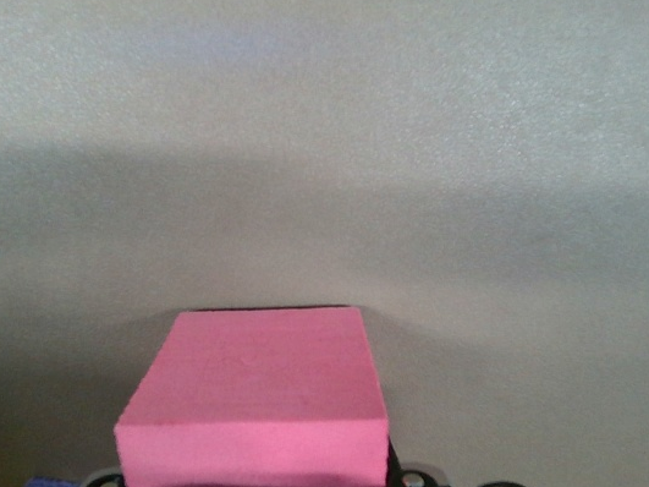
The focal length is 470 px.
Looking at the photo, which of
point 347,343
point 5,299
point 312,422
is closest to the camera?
point 312,422

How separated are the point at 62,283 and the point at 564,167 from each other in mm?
171

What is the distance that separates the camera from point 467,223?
0.159 metres

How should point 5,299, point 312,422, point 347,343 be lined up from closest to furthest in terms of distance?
1. point 312,422
2. point 347,343
3. point 5,299

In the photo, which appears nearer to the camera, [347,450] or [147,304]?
[347,450]

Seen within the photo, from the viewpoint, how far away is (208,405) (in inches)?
4.20

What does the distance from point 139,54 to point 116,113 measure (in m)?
0.019

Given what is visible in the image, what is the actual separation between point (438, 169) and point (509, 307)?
55 mm

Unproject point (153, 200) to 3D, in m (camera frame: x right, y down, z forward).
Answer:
(-0.056, -0.014, 0.152)

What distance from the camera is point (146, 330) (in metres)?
0.160

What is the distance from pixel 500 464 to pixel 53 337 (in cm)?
17.0

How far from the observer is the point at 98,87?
144mm

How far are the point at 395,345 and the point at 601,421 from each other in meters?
0.085

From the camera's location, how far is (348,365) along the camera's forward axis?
0.410ft

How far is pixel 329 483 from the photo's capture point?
10.8 cm

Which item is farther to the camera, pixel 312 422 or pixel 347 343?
pixel 347 343

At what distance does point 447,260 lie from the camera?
161 millimetres

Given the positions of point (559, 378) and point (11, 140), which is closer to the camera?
point (11, 140)

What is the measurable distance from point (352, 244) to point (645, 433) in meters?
0.134

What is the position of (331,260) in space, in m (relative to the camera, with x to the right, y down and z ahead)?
(0.002, 0.006, 0.159)

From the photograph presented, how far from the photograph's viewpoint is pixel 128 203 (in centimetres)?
15.2

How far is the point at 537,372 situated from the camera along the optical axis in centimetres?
17.1

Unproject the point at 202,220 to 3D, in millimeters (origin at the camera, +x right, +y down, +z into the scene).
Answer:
(-40, -7, 154)
